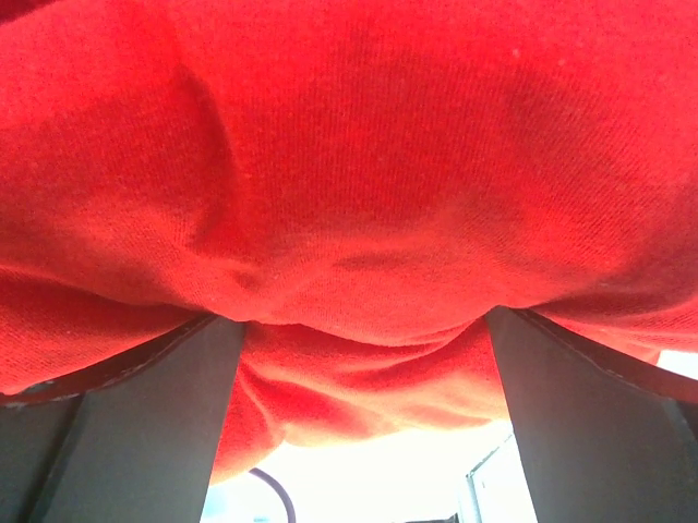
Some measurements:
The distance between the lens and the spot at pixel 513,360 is 12.5 cm.
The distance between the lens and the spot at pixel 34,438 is 6.2 cm.
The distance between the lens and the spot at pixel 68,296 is 11.3 cm.
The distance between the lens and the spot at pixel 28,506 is 6.2 cm.
